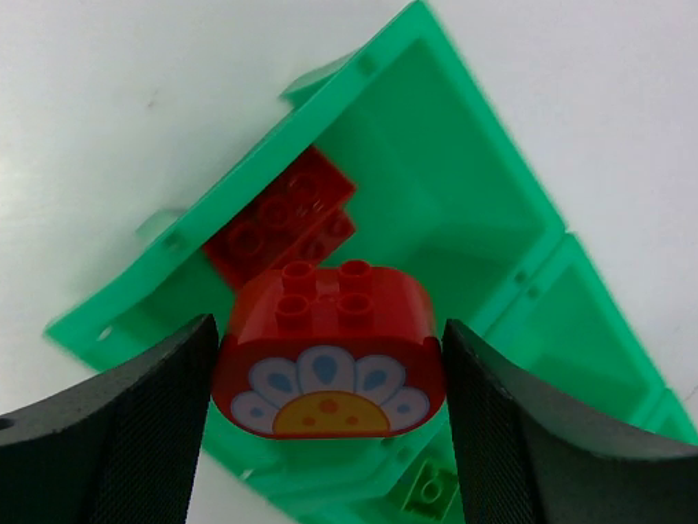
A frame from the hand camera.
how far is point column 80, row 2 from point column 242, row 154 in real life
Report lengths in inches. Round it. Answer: 3 inches
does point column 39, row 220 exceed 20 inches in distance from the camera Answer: no
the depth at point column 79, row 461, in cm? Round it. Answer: 7 centimetres
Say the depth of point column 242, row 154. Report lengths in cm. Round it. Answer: 25 centimetres
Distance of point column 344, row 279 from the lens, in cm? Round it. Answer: 14 centimetres
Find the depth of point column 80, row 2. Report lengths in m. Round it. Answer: 0.21 metres
